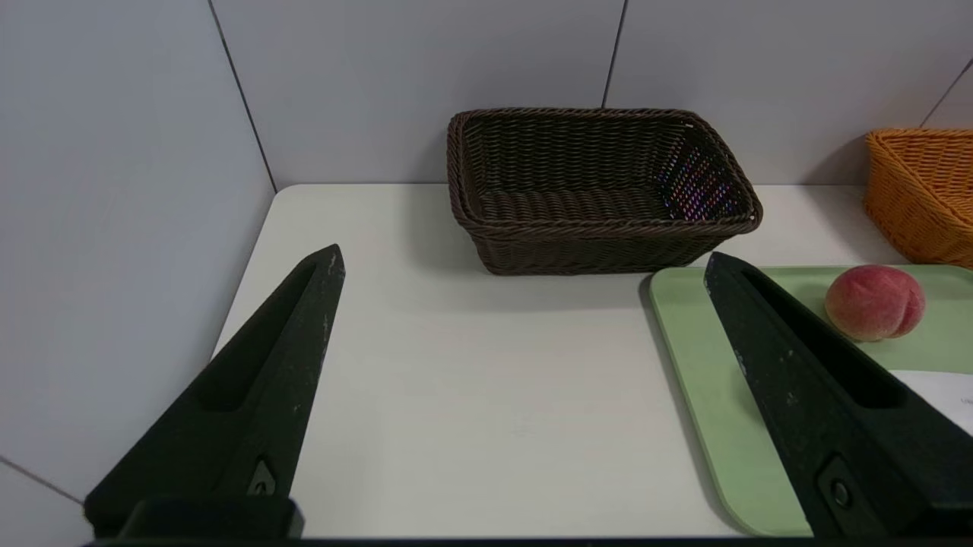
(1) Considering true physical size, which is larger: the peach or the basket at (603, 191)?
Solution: basket
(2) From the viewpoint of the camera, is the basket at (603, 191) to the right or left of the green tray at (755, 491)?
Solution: left
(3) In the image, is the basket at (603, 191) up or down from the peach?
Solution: up
